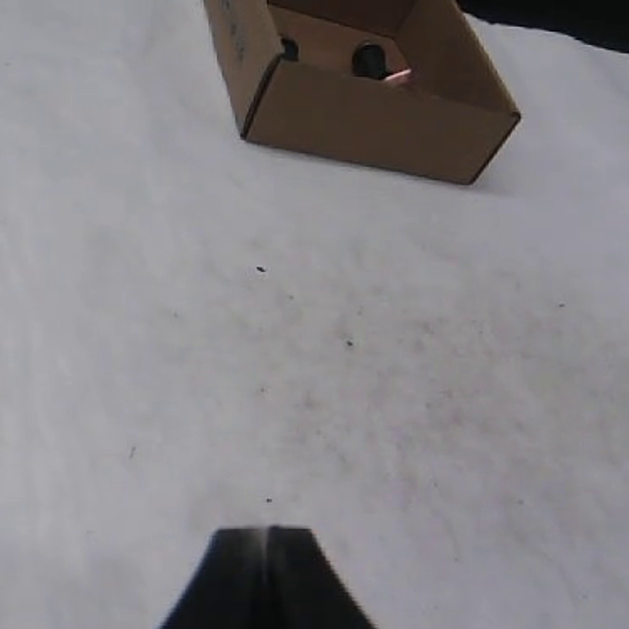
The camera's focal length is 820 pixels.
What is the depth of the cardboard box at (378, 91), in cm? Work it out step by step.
Physical size ≈ 15.9 cm
Edge pixels: (229, 91), (506, 91)
Size in the image = 506 - 229 = 277 px
Depth = focal length * physical size / size in the image = 820 * 15.9 / 277 = 47.1 cm
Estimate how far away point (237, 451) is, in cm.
30.3
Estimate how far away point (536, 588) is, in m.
0.317
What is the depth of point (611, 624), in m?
0.320
